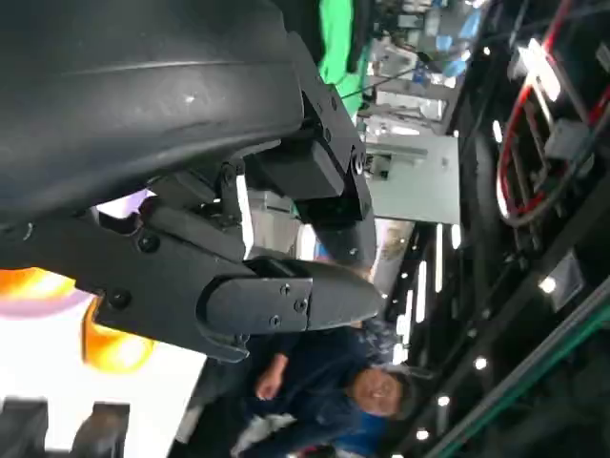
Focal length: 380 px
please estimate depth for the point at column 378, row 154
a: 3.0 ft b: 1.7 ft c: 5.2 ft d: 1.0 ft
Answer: c
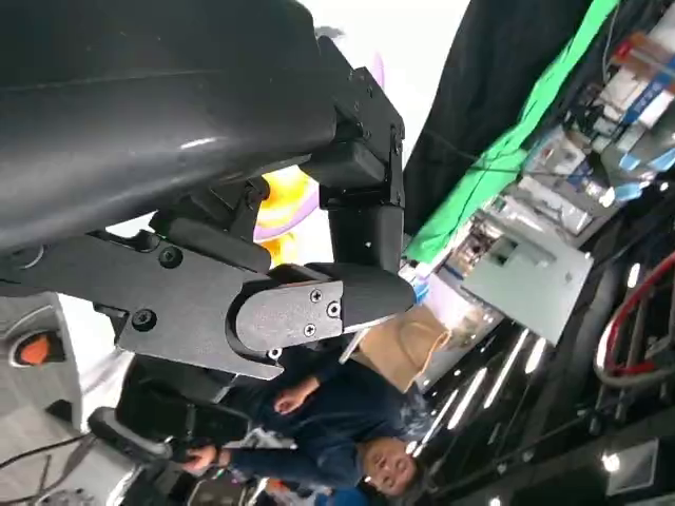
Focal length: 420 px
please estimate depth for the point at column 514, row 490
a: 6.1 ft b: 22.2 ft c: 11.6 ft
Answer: c
